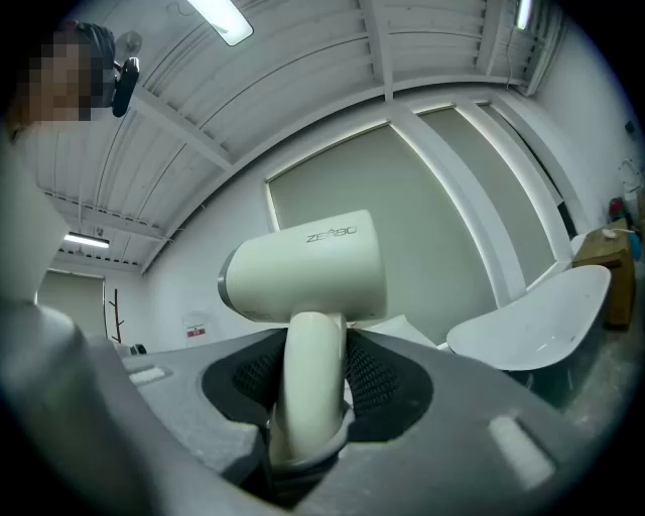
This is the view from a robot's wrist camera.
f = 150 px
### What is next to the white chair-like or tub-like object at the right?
A brown cardboard box

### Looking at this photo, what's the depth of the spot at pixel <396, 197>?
It's roughly 113.4 centimeters from the lens.

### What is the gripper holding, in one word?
Hairdryer

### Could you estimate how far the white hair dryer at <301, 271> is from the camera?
I'd say 9.2 centimeters.

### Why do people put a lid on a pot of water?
To make it boil faster

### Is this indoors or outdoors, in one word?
Indoors

